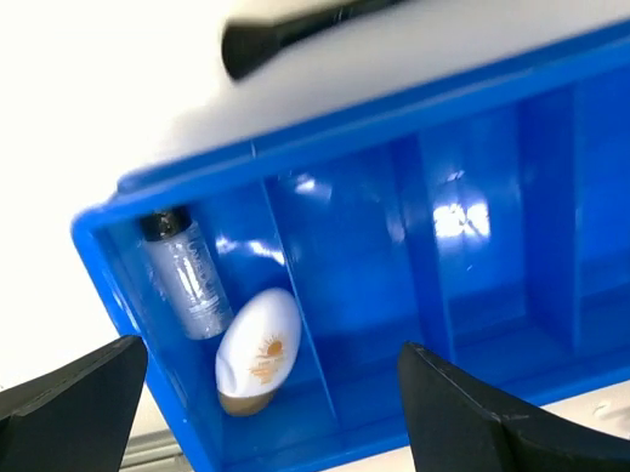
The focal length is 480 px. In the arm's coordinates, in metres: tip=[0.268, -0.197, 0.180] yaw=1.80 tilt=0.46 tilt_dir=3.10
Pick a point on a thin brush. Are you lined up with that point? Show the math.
Thin brush: at (251, 41)
Where the gripper would land: (244, 207)
Gap right in the image ≈ 0.007 m
Gap up in the image ≈ 0.093 m
Image right, in the arm's axes = (cos(yaw), sin(yaw)) = (cos(1.80), sin(1.80)) = (-0.227, 0.974)
Image up, in the arm's axes = (-sin(yaw), cos(yaw)) = (-0.974, -0.227)
Move = gap right · image right + gap up · image up = 0.007 · (-0.227, 0.974) + 0.093 · (-0.974, -0.227) = (-0.092, -0.014) m
Target = tip + move = (0.268, -0.197) + (-0.092, -0.014) = (0.176, -0.211) m
Distance to move = √((-0.092)² + (-0.014)²) = 0.093 m
Lined up (within 0.02 m)? 0.093 ≥ 0.02, so no
